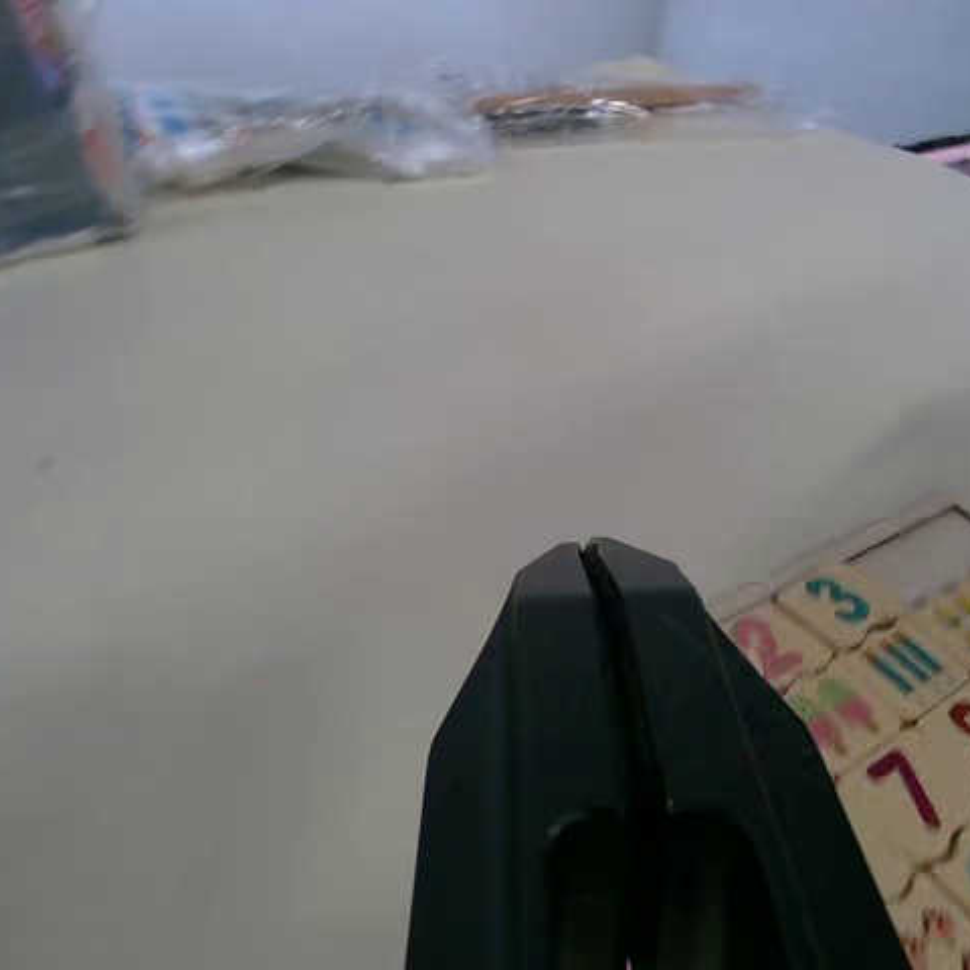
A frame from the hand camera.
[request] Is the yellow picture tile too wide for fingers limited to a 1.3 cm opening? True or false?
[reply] true
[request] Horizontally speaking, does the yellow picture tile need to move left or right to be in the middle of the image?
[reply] left
